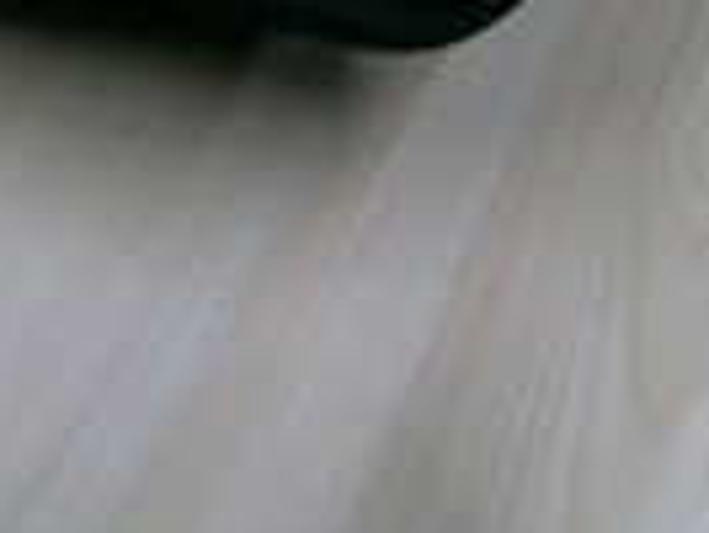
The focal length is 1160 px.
camera to the surface at (x=55, y=247) distance pls
Report lengths in inches.
Maybe 7 inches.
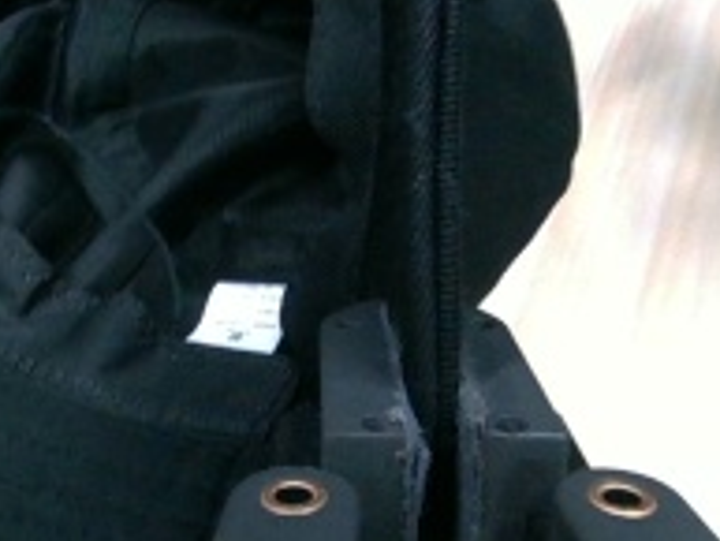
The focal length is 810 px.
camera to the small white tag located at (x=233, y=319) distance pls
Report lengths in inches.
Maybe 8 inches.
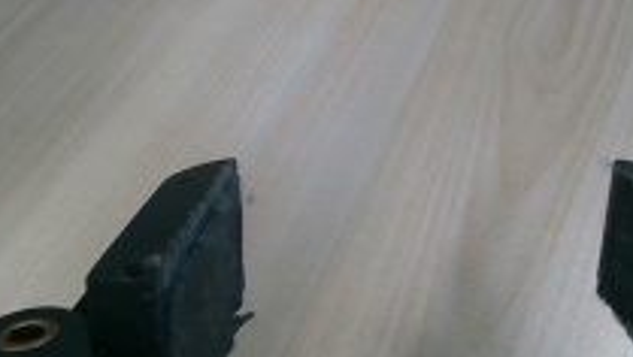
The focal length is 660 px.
camera to the surface at (x=162, y=270) distance pls
Report lengths in inches.
Maybe 3 inches.
